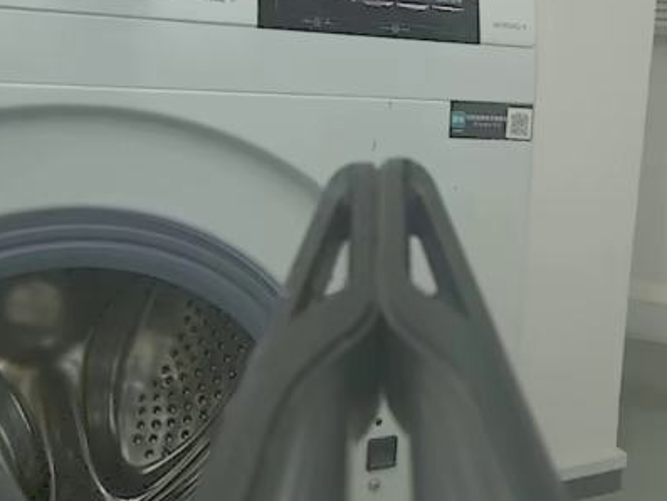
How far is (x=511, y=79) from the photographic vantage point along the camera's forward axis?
1.793 ft

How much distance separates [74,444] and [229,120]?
542mm

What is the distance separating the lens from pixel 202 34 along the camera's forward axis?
47.7 centimetres

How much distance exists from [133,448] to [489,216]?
1.783 feet

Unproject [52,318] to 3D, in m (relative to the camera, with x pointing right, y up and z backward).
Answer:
(-0.277, -0.064, -0.868)

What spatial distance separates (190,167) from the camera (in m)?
0.50

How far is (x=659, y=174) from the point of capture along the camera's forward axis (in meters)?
1.85

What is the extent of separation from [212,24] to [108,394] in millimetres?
535

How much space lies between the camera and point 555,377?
139.9 centimetres

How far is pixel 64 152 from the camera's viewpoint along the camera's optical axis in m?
0.48

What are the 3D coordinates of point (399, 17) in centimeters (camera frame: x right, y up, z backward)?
(4.1, 14.9, -51.4)

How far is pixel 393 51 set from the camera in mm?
516

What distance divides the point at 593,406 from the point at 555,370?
4.79 inches

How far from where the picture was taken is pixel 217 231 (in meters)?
0.52

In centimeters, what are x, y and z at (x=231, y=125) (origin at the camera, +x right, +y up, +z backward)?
(-6.1, 7.4, -49.1)

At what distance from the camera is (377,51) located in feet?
1.68
